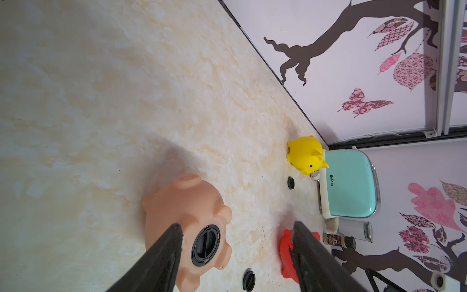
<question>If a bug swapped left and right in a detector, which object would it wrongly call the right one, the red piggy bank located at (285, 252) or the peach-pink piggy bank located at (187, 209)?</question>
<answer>the peach-pink piggy bank</answer>
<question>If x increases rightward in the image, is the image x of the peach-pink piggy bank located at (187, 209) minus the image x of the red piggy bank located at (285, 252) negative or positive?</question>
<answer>negative</answer>
